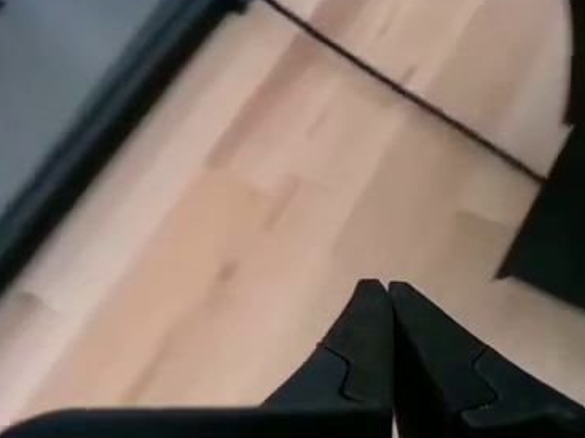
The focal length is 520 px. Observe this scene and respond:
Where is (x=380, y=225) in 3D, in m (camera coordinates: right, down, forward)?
(0.041, 0.003, 0.235)

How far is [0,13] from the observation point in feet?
6.30

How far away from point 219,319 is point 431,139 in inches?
5.16

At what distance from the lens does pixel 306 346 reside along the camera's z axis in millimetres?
221

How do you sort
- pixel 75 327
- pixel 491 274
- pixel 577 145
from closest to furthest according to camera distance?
1. pixel 577 145
2. pixel 491 274
3. pixel 75 327

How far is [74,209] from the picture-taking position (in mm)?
294

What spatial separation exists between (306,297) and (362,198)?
5.4 cm

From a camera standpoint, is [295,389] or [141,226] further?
[141,226]

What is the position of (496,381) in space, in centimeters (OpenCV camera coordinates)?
(2.6, 2.1, 6.3)

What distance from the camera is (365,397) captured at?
6.0 cm

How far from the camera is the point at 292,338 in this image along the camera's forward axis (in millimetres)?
225

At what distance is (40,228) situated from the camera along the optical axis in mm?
285

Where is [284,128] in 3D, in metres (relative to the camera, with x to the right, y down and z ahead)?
(-0.003, -0.048, 0.275)

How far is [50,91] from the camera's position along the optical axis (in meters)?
1.66

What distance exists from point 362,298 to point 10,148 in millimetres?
1742

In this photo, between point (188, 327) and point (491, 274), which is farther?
point (188, 327)

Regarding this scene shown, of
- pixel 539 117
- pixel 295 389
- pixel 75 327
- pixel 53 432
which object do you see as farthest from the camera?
pixel 75 327

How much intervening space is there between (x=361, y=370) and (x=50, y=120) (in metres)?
1.73

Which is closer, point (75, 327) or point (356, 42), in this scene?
point (75, 327)

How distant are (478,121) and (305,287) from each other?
0.377 feet

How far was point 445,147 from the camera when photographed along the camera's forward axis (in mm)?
242

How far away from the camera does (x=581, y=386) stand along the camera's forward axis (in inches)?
7.17

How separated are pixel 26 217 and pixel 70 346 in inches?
2.86
